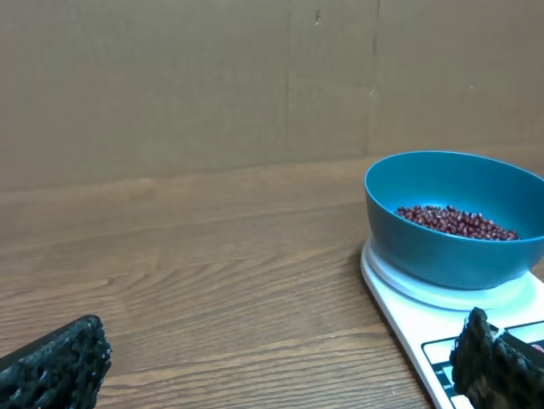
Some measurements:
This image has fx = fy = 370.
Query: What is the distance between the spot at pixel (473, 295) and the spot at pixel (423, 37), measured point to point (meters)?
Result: 0.470 m.
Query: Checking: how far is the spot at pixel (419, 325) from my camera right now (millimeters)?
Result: 292 mm.
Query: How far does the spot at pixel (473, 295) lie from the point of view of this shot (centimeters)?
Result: 28.8 cm.
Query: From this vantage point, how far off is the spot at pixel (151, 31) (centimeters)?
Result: 52.0 cm.
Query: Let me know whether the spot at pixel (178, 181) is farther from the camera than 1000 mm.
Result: No.
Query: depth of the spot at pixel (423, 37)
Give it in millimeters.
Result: 593 mm.
